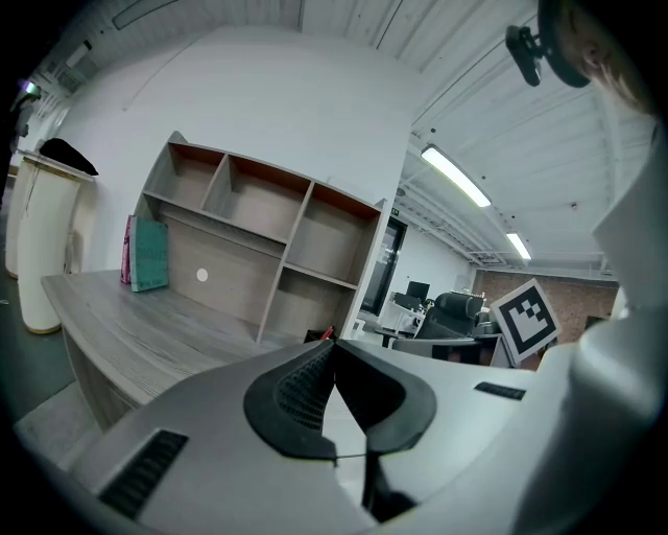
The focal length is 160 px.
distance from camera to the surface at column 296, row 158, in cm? approximately 56.7 cm
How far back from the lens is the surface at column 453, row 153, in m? approximately 1.446 m
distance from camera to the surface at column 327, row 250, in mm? approximately 607 mm
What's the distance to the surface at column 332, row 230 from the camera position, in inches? approximately 23.9 in
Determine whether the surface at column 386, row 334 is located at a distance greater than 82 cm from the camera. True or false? true
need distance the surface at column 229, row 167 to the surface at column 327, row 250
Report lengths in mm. approximately 469 mm
